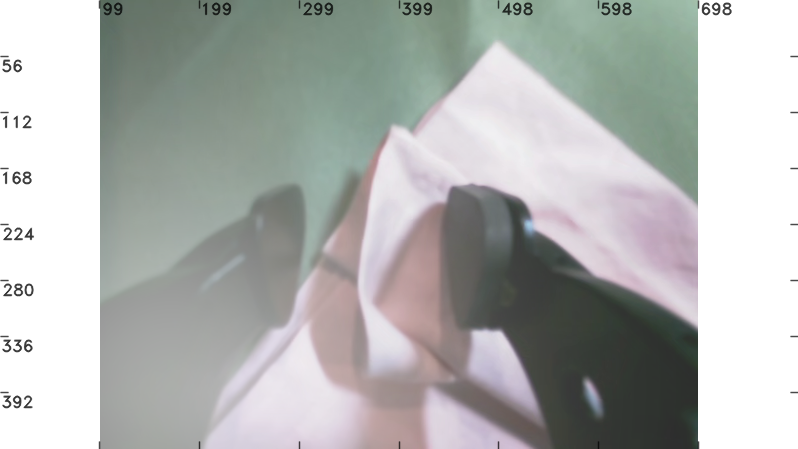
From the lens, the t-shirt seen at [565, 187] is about 0.15 meters away.
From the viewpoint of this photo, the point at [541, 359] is 0.08 meters away.
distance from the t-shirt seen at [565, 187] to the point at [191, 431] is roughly 0.15 meters
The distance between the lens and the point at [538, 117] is 0.16 meters.
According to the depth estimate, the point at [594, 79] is 0.17 meters from the camera.
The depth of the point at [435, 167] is 0.13 meters.
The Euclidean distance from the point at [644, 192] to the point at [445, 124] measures 0.09 meters.
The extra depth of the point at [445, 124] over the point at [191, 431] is 0.08 meters.
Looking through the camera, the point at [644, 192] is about 0.16 meters away.
